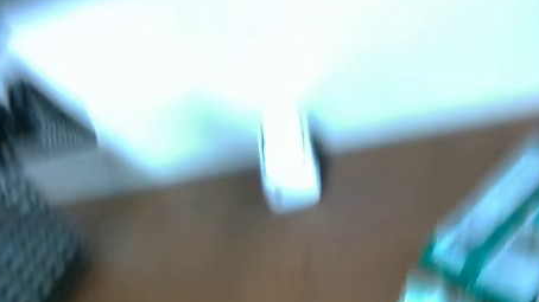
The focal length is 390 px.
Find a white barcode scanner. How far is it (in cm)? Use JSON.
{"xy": [290, 167], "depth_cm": 63.8}
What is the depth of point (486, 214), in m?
0.516
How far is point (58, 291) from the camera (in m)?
0.645
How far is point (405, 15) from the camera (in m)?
0.561
